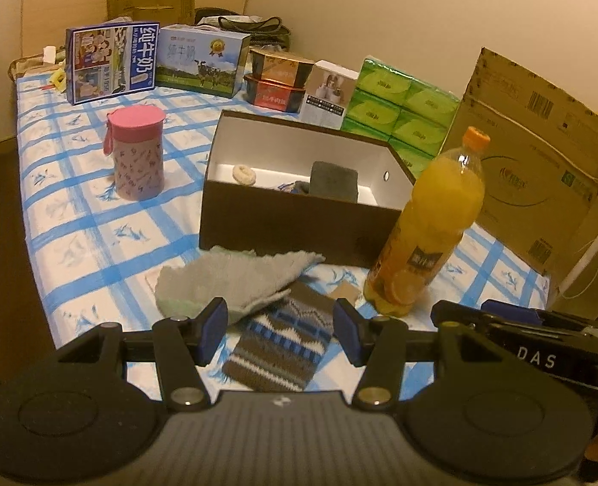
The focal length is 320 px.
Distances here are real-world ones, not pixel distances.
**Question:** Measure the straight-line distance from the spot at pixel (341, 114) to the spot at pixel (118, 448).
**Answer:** 885 millimeters.

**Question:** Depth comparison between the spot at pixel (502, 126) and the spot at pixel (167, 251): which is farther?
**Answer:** The spot at pixel (502, 126).

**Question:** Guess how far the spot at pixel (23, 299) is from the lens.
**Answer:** 756 millimeters.

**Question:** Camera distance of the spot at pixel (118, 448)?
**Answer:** 40 millimeters.

